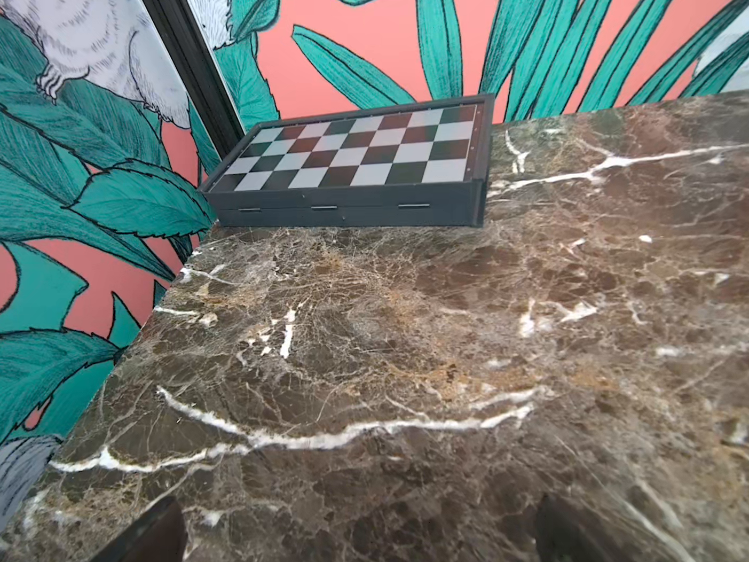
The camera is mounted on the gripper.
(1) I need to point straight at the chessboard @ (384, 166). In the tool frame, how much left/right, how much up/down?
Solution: right: 0.9 inches, then up: 2.1 inches
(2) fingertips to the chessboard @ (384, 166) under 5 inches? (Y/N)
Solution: N
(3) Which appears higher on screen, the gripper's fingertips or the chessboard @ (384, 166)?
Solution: the chessboard @ (384, 166)
